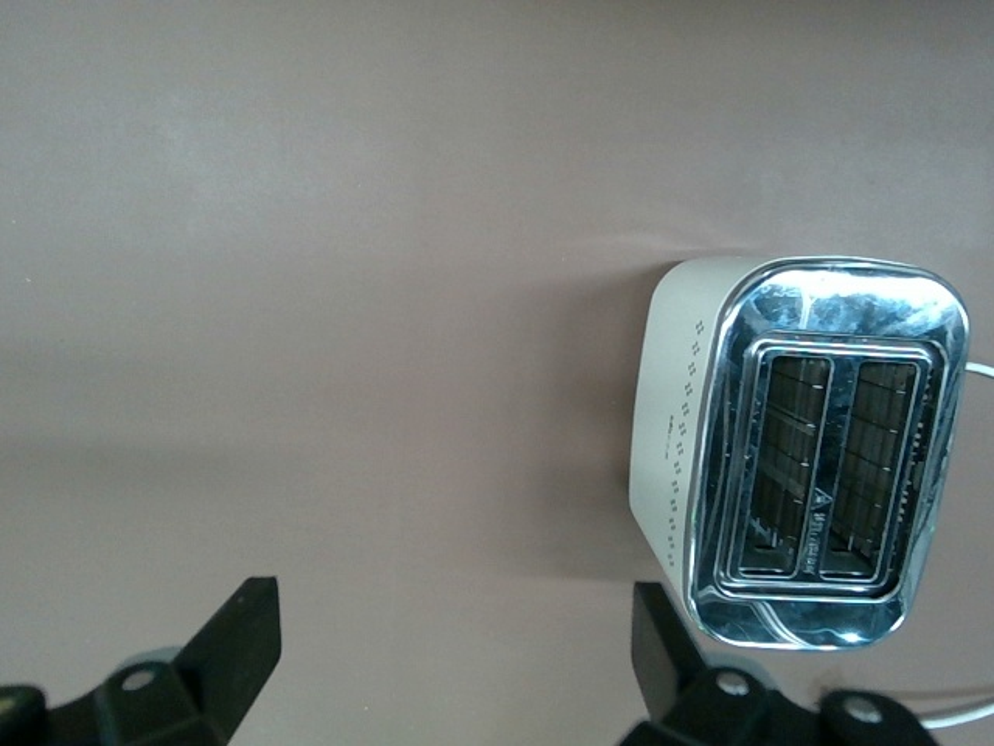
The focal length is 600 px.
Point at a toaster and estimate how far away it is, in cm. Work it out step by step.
Pixel: (802, 379)
Edge pixels: (767, 645), (816, 258)
Apparent size = sqrt((816 - 767)^2 + (645 - 258)^2) = 390 px
Physical size ≈ 24.2 cm
Depth = focal length * physical size / apparent size = 600 * 24.2 / 390 = 37.2 cm
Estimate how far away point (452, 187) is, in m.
0.495
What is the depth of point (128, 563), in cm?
55.0
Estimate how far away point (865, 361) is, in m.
0.344
